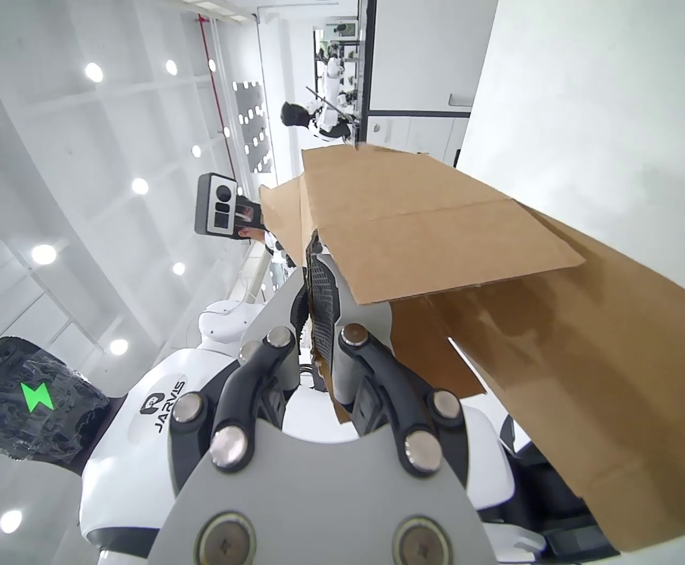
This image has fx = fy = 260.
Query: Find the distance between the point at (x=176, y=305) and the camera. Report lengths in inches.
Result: ~186.6 inches
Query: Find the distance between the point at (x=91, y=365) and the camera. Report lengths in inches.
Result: ~123.7 inches
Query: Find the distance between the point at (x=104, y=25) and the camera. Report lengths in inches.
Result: ~116.4 inches
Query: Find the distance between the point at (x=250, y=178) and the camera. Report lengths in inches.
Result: ~261.2 inches
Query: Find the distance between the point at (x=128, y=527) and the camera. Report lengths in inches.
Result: ~10.8 inches
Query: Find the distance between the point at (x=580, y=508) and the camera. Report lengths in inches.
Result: ~20.7 inches
